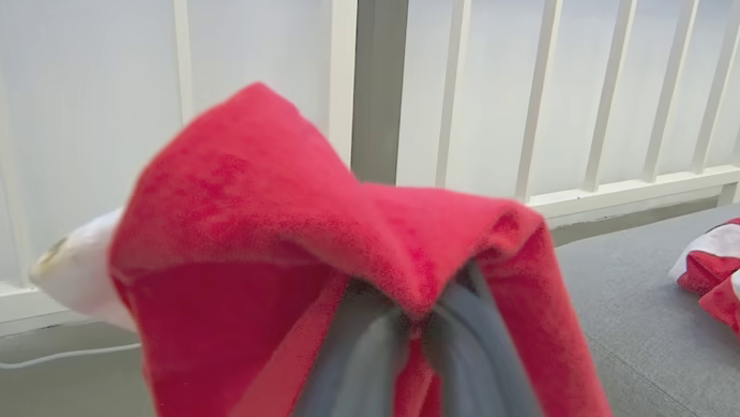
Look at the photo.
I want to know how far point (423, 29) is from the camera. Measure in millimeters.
Approximately 950 millimetres
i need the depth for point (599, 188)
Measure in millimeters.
Approximately 1078 millimetres
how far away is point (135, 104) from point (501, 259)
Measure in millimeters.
Approximately 856 millimetres
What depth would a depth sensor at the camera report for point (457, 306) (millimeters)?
Approximately 74 millimetres
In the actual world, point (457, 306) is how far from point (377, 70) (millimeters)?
Approximately 899 millimetres
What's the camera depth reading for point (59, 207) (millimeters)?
Approximately 841 millimetres
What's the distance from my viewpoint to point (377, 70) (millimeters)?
Approximately 934 millimetres
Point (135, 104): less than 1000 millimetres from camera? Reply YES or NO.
YES
